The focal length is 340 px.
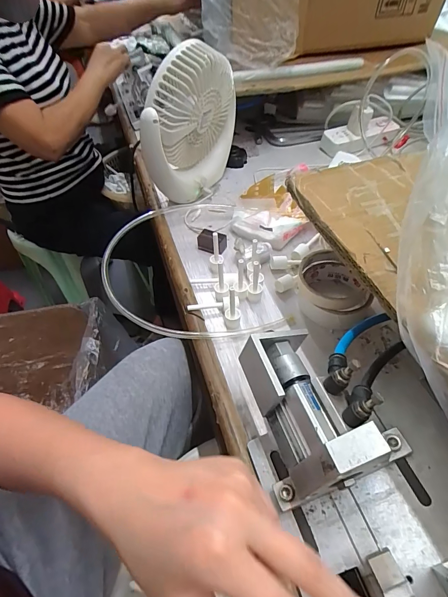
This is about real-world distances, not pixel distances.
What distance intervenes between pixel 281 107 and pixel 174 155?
0.442 m

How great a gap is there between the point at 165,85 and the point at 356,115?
38.0 cm

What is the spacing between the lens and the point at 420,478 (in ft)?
0.830

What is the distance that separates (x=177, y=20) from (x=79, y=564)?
111.2cm

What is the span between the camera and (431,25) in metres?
0.710

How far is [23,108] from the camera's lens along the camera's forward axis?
1.979 feet

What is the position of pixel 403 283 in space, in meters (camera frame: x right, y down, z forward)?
(0.116, -0.010, 0.217)

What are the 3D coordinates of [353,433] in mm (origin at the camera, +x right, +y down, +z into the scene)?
(86, 89, 222)

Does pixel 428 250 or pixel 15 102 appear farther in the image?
pixel 15 102

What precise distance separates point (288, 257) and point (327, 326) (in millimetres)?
126

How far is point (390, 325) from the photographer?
1.346ft

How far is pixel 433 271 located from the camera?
7.99 inches

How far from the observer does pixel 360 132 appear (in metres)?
0.642

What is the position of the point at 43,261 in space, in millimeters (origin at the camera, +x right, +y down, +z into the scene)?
(-562, -114, 1043)

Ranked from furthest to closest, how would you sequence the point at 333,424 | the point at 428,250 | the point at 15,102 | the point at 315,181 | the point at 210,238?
1. the point at 15,102
2. the point at 210,238
3. the point at 315,181
4. the point at 333,424
5. the point at 428,250

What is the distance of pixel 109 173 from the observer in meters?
0.984

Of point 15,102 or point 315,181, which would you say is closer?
point 315,181

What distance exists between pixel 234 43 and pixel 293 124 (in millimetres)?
225

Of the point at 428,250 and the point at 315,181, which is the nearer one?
the point at 428,250

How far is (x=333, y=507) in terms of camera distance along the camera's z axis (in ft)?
0.857

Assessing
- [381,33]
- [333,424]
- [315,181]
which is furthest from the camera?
[381,33]

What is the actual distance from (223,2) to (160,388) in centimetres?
63.4

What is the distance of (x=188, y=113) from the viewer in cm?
47.5
